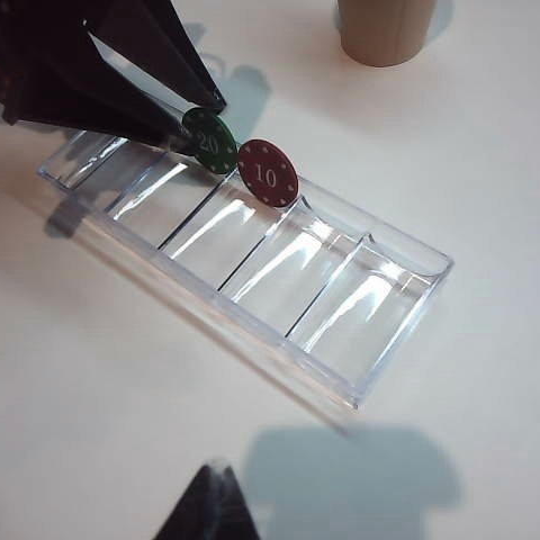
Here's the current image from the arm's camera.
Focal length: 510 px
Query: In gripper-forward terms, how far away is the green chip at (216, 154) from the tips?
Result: Approximately 204 mm.
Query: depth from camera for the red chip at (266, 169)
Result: Approximately 257 mm.
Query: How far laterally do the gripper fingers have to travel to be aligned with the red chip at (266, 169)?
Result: 6 mm to the right.
